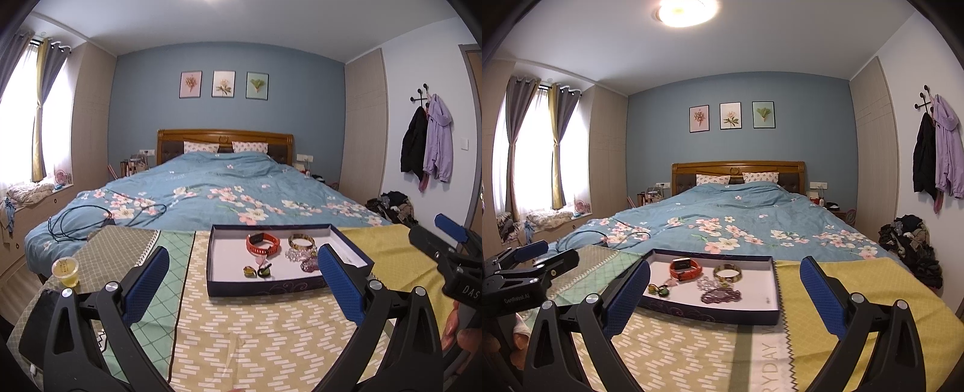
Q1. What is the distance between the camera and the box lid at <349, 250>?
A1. 34.6 cm

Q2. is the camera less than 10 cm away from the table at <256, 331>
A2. no

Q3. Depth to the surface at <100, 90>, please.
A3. 172.1 cm

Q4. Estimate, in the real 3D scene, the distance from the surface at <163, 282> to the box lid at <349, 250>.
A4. 37.2 cm

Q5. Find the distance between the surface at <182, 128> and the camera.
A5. 226.2 cm

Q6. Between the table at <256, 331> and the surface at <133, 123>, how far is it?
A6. 282.0 cm

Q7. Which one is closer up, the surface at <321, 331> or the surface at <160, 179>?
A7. the surface at <321, 331>

